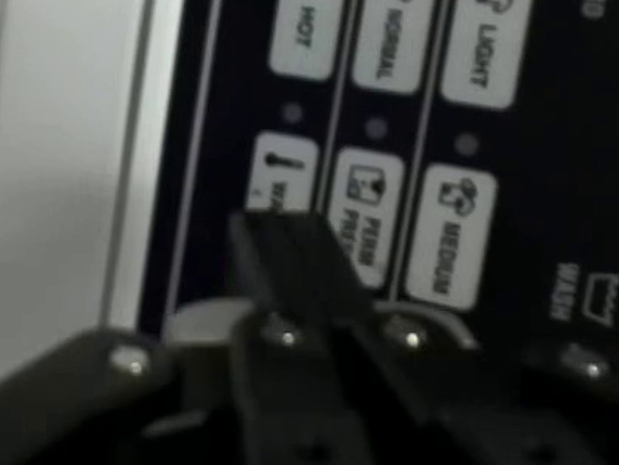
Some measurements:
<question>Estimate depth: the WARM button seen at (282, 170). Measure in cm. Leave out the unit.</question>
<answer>19.3</answer>
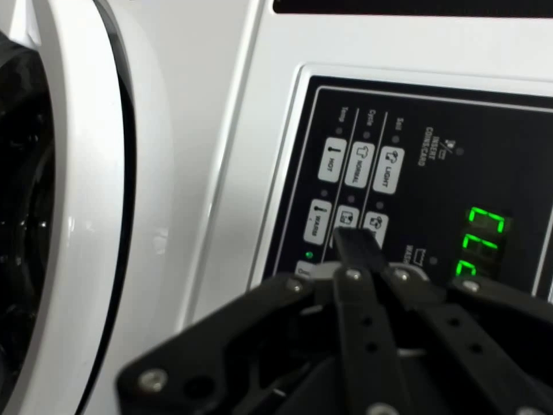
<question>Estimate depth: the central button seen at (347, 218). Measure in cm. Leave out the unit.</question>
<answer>21.3</answer>
